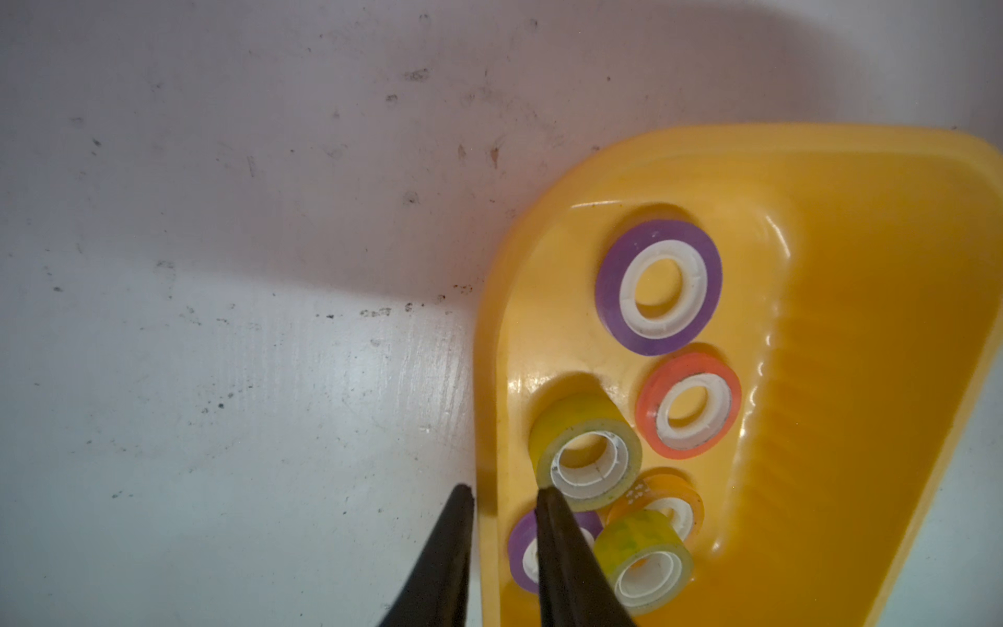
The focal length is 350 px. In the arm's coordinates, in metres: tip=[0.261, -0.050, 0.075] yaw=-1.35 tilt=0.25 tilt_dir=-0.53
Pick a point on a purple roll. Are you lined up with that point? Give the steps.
Purple roll: at (656, 240)
Where the gripper would land: (501, 502)
Offset right in the picture ≈ 0.071 m
Offset up in the picture ≈ 0.060 m
Picture right, in the arm's axes = (cos(yaw), sin(yaw)) = (cos(-1.35), sin(-1.35)) = (0.219, -0.976)
Picture up, in the arm's axes = (-sin(yaw), cos(yaw)) = (0.976, 0.219)
Move = offset right × picture right + offset up × picture up = 0.071 × (0.219, -0.976) + 0.060 × (0.976, 0.219) = (0.074, -0.056) m
New position = tip + move = (0.261, -0.050) + (0.074, -0.056) = (0.335, -0.106) m
Distance to move = √(0.074² + (-0.056)²) = 0.093 m
Lined up (within 0.02 m)? 0.093 ≥ 0.02, so no
